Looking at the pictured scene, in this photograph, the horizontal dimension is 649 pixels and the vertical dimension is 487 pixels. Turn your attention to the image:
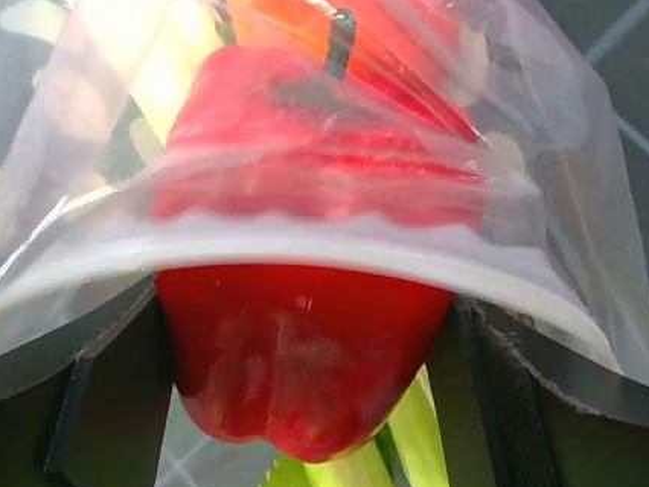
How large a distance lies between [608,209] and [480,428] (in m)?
0.13

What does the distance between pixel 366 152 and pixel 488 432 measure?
5.1 cm

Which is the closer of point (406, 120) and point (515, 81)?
point (406, 120)

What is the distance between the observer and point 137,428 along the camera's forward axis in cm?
11.1

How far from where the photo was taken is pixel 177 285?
0.371 ft

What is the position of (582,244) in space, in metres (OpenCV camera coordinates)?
(0.089, 0.000, 0.206)

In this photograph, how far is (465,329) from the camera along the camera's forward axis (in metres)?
0.11

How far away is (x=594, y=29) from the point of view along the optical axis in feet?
0.68

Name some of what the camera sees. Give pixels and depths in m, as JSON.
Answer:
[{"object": "pale zipper", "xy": [284, 250], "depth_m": 0.101}, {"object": "glossy red toy vegetable", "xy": [299, 361], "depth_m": 0.113}]

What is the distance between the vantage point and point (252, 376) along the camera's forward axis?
11.7 cm

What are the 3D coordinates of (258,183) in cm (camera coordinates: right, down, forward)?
(-1.2, -1.1, 10.4)

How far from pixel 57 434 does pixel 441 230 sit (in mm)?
67

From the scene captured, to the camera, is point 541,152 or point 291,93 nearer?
point 291,93

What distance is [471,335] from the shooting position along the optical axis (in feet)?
0.36

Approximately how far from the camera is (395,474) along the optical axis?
17.1 centimetres

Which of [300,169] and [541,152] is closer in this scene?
[300,169]

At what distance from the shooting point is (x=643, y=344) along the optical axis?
0.20m

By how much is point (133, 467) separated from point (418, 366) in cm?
5.8
